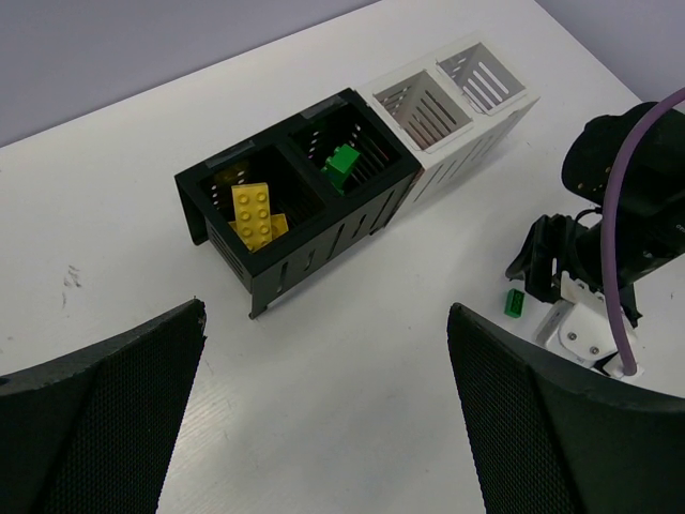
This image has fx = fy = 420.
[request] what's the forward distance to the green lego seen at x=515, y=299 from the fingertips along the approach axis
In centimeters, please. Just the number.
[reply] 19.9
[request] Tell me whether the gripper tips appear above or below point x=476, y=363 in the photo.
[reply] Above
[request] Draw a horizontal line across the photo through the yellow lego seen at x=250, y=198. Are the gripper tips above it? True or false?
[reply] False
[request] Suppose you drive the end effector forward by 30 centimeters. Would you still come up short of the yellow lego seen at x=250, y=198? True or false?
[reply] False
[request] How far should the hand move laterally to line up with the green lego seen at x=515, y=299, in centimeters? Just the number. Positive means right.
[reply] 20.9
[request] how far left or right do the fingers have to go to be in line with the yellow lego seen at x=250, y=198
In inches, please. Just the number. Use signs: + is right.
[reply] -3.0
